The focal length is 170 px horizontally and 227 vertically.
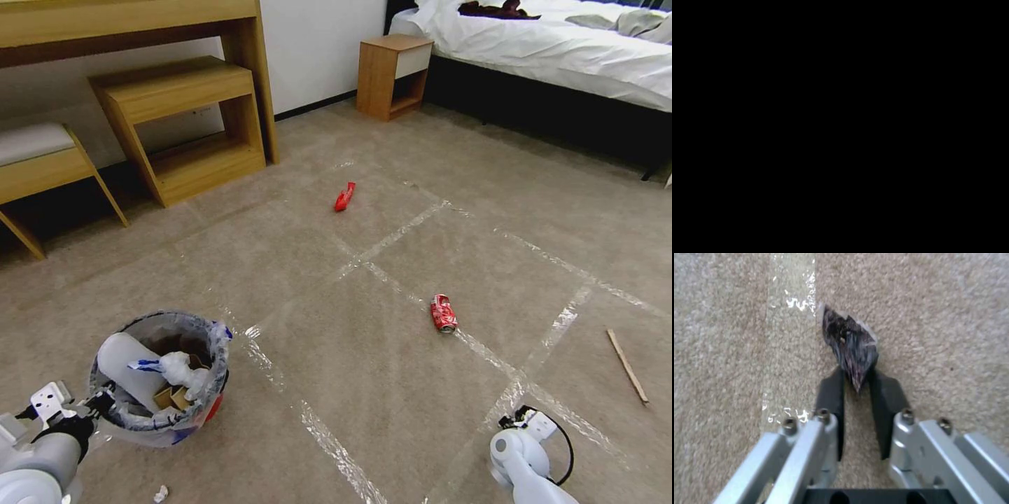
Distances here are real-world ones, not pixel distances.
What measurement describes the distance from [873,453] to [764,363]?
9.7 centimetres

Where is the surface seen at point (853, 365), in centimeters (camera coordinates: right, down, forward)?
(0.8, -0.7, 11.3)

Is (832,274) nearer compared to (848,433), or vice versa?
(848,433)

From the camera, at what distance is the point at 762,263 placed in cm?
15.2

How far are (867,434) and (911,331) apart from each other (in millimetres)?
71

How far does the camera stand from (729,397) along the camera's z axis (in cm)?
12.8

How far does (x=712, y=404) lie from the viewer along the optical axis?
0.127 meters

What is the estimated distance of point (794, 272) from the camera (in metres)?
0.150

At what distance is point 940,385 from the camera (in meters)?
0.128

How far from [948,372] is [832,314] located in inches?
3.69

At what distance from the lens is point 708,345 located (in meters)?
0.137

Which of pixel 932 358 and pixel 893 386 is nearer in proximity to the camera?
pixel 893 386

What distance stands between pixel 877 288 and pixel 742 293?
0.381 feet

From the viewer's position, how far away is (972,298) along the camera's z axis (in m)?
0.143

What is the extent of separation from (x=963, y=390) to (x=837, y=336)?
0.326 ft

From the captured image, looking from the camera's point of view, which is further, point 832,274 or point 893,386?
point 832,274

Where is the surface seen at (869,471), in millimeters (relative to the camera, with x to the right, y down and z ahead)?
(19, 47, 117)

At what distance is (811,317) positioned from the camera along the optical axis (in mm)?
141

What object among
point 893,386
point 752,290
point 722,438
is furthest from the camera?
point 752,290

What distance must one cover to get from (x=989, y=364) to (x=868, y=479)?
0.114 meters

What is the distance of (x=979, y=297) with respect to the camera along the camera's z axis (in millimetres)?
143

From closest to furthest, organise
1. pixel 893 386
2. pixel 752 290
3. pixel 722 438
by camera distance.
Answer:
pixel 893 386, pixel 722 438, pixel 752 290

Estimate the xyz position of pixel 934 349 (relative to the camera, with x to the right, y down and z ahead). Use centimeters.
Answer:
(7.3, -1.8, 13.4)
